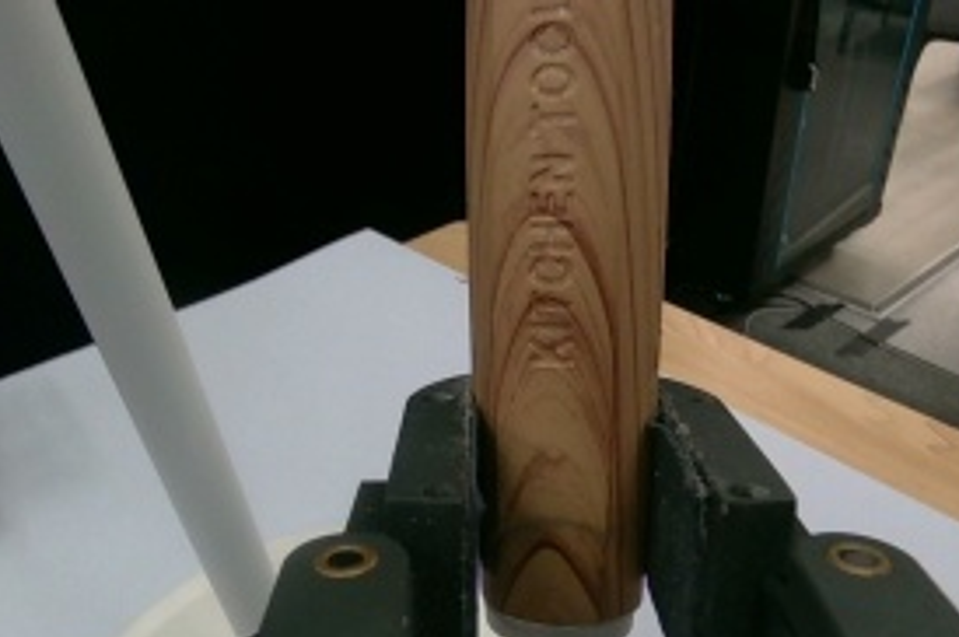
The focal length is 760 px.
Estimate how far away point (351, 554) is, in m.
0.073
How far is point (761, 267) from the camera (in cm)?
166.4
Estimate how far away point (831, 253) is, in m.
1.980
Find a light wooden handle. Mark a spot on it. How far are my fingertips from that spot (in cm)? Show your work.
Where the fingertips would meet: pixel (573, 463), depth ~ 11.2 cm
Light wooden handle: pixel (568, 57), depth ~ 8.0 cm
Ahead = object depth - fingertip depth = 8.0 - 11.2 = -3.2 cm
Right of the fingertips ~ -0.3 cm
Down from the fingertips ~ -4.5 cm
Straight-line distance = sqrt(ahead**2 + right**2 + down**2) = sqrt((-3.2)**2 + (-0.3)**2 + (-4.5)**2) = 5.5 cm
